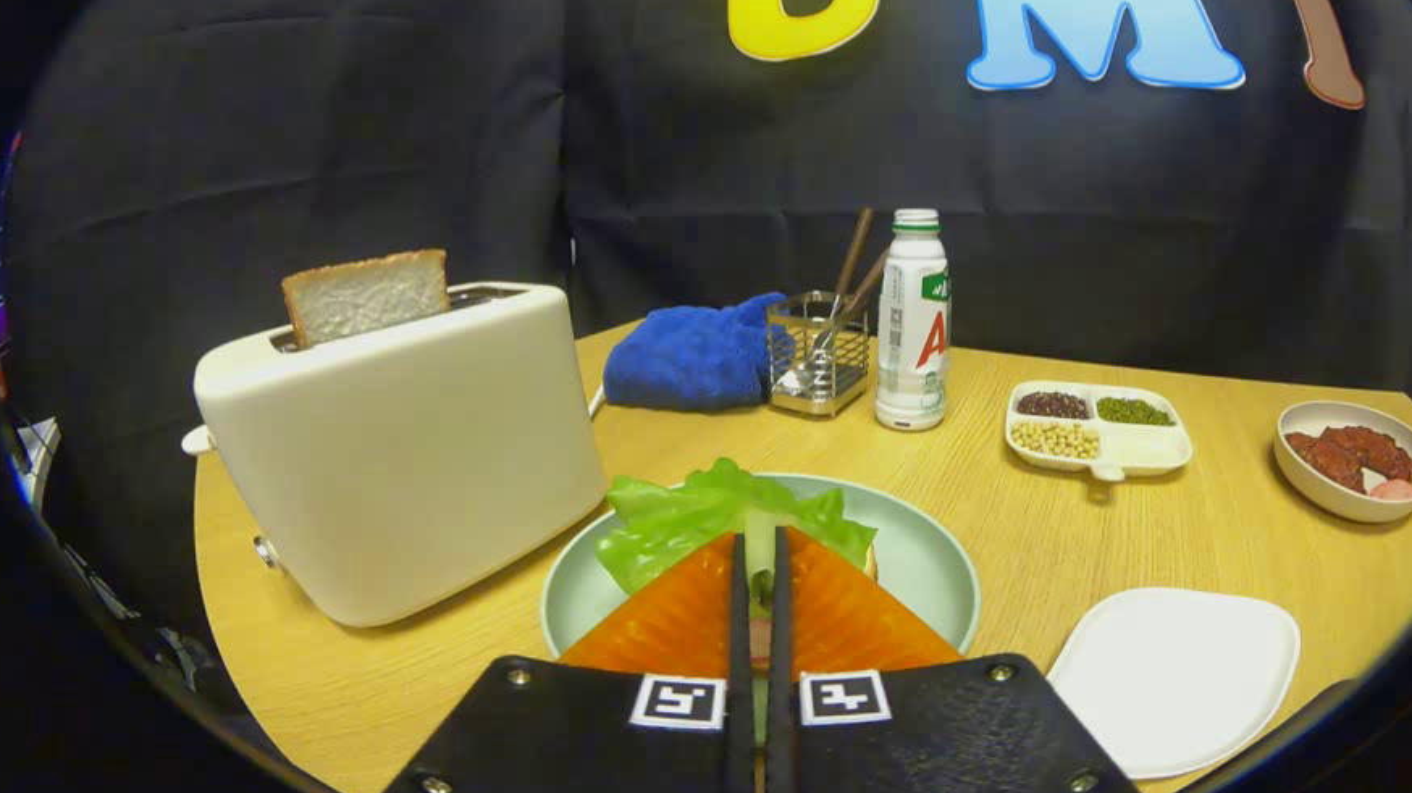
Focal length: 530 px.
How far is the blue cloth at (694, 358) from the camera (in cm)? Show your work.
Physical size ~ 16.5 cm
Opposite edges: (603, 372), (768, 348)
Apparent size = sqrt((768 - 603)**2 + (372 - 348)**2) = 167 px
Distance from the camera = focal length * physical size / apparent size = 530 * 16.5 / 167 = 52.4 cm
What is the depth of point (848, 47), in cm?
65.7
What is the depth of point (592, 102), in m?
0.966
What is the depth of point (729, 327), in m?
0.544
